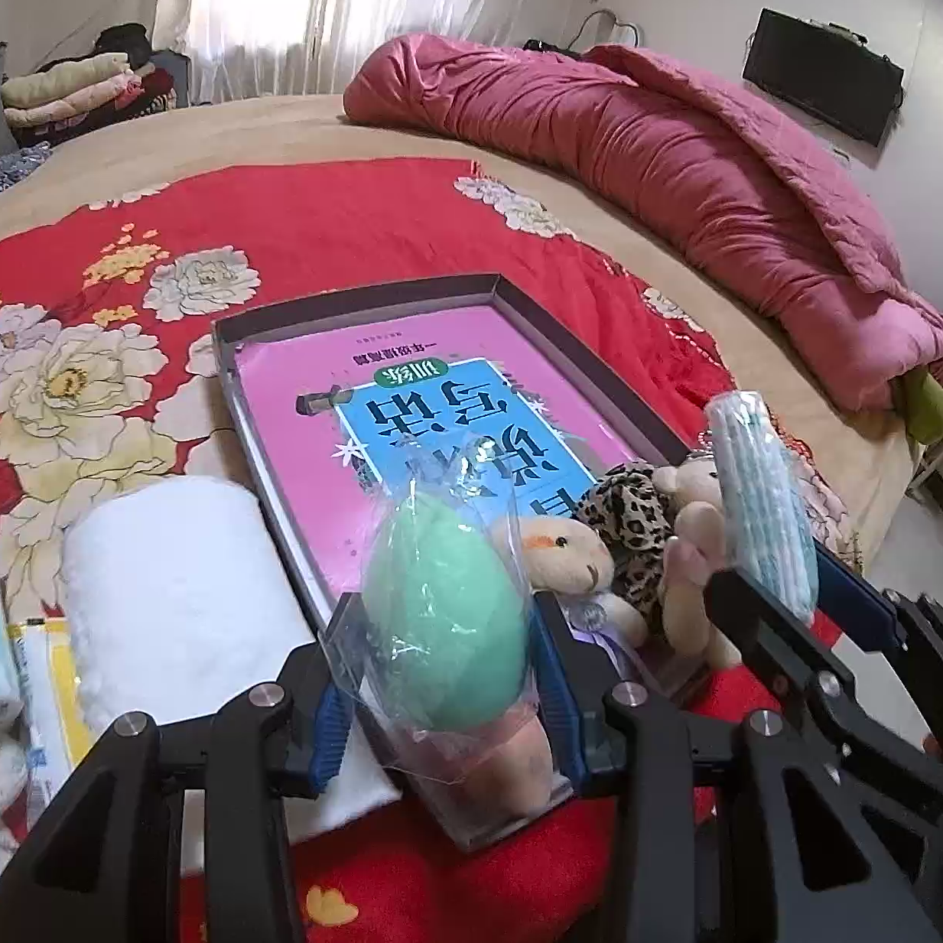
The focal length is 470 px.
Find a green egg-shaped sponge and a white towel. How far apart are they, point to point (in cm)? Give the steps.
Green egg-shaped sponge: at (440, 596), depth ≈ 9.8 cm
White towel: at (180, 606), depth ≈ 11.7 cm
Gap across the image ≈ 7.6 cm
Depth gap = 11.7 - 9.8 = 1.9 cm
Distance = √(gap across the image² + depth gap²) = √(7.6² + 1.9²) = 7.8 cm
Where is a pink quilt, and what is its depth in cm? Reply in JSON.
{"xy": [724, 178], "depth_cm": 47.5}
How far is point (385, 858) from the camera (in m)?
0.135
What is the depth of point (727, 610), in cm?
11.2
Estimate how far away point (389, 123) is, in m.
0.832
